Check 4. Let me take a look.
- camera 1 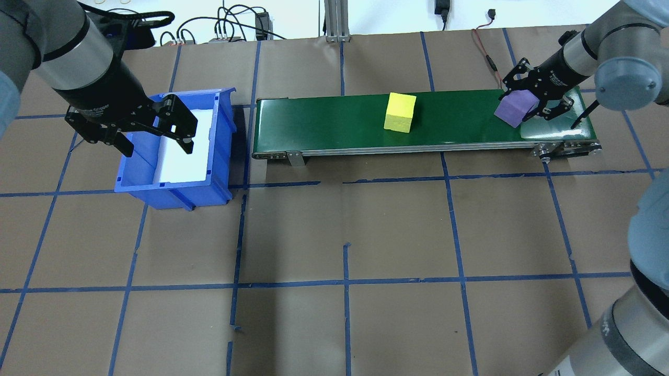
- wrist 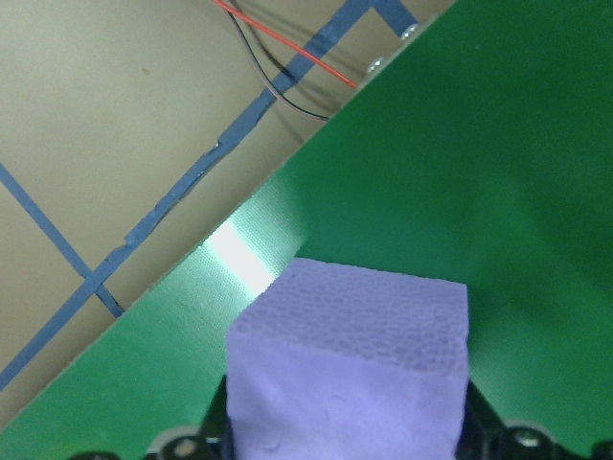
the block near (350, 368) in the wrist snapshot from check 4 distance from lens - 4.4 inches.
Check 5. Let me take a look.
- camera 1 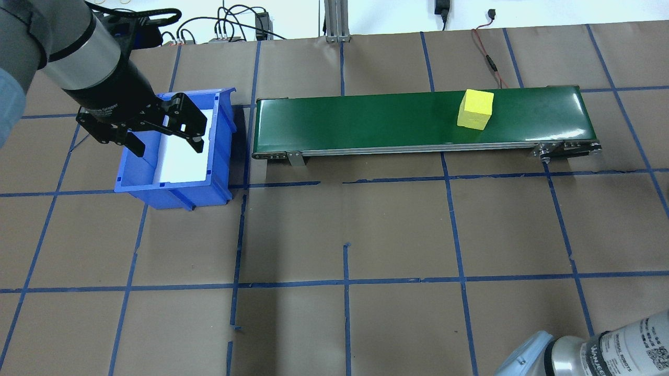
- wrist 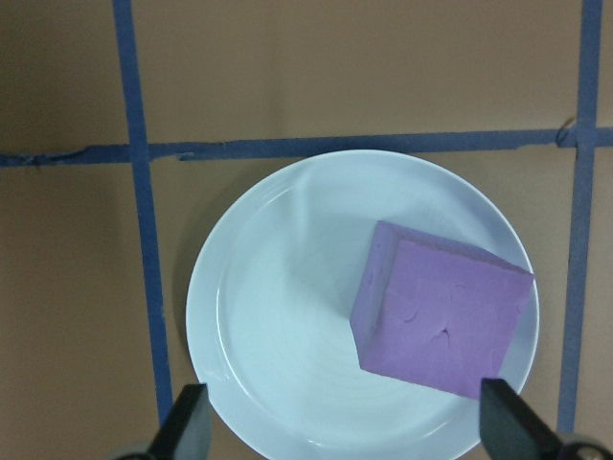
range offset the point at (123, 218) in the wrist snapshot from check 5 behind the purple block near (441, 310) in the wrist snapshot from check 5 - 2.4 inches.
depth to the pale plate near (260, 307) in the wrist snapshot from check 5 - 10.0 inches.
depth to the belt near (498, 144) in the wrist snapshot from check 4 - 5.4 inches.
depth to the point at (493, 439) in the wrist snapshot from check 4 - 4.7 inches.
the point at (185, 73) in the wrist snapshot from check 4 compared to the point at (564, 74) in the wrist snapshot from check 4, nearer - The point at (564, 74) in the wrist snapshot from check 4.
